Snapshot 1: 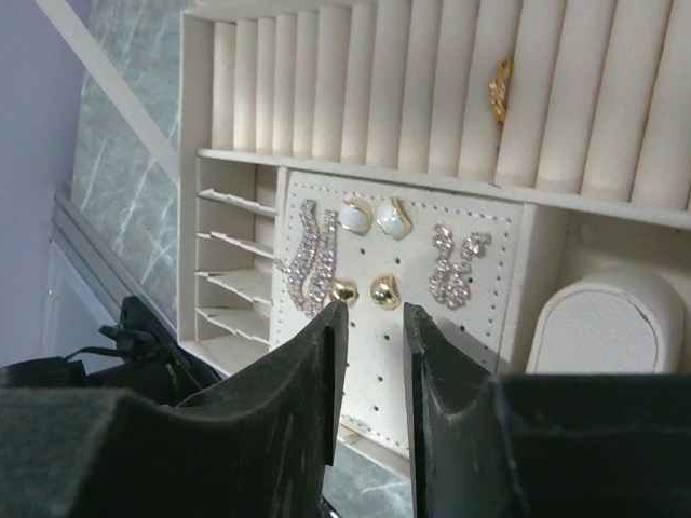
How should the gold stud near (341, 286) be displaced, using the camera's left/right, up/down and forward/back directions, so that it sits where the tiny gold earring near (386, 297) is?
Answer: 1.7 cm to the right, then 0.3 cm down, then 1.0 cm back
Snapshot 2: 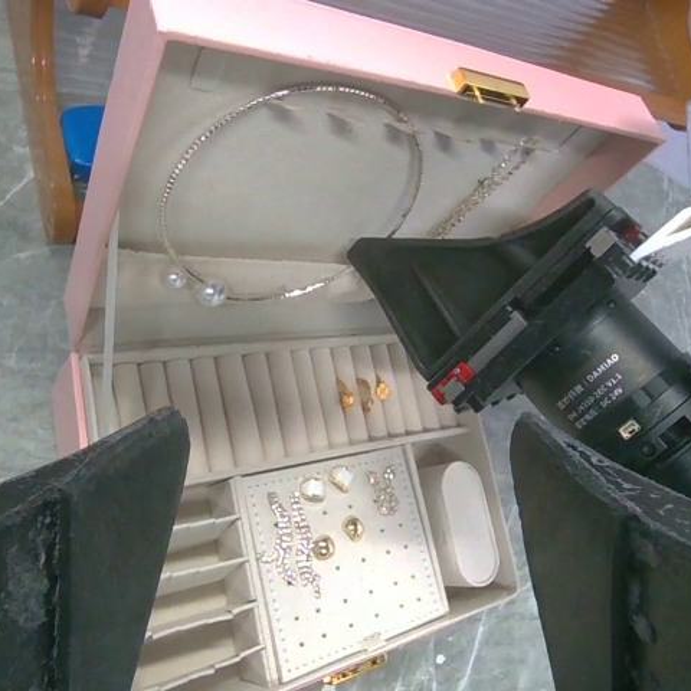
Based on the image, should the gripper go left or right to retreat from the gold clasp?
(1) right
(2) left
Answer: 2
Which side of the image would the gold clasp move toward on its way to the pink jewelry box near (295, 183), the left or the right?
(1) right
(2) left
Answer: 2
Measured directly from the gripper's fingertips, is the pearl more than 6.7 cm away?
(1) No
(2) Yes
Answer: 2
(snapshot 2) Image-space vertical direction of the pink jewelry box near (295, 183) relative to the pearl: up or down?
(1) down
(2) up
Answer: 2
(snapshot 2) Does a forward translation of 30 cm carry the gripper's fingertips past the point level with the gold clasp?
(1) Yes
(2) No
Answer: 1
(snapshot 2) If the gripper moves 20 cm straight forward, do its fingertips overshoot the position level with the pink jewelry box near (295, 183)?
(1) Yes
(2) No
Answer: 1
